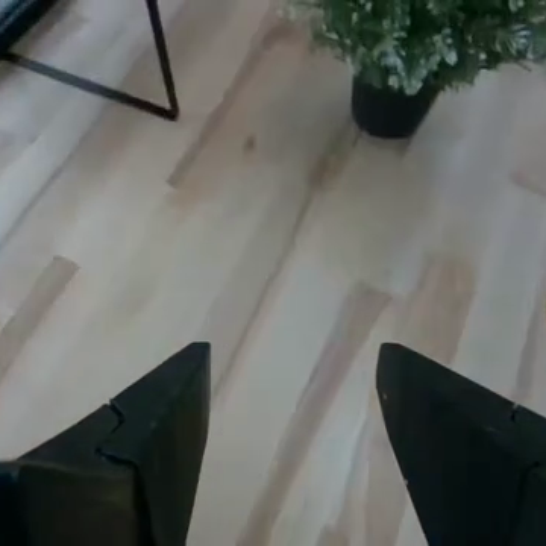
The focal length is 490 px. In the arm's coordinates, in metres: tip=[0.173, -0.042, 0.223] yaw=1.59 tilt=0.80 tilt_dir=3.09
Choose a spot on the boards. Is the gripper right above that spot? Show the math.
Boards: at (293, 364)
Spot straight below the gripper: (244, 462)
Offset right in the picture ~ 0.034 m
Offset up in the picture ~ 0.065 m
Picture right, in the arm's axes = (cos(yaw), sin(yaw)) = (cos(1.59), sin(1.59)) = (-0.019, 1.000)
Picture up, in the arm's axes = (-sin(yaw), cos(yaw)) = (-1.000, -0.019)
Move = offset right * picture right + offset up * picture up = 0.034 * (-0.019, 1.000) + 0.065 * (-1.000, -0.019) = (-0.066, 0.033) m
Goal = tip + move = (0.173, -0.042) + (-0.066, 0.033) = (0.107, -0.009) m
Distance to move = sqrt((-0.066)**2 + 0.033**2) = 0.074 m
Lined up (within 0.02 m)? 0.074 >= 0.02, so no
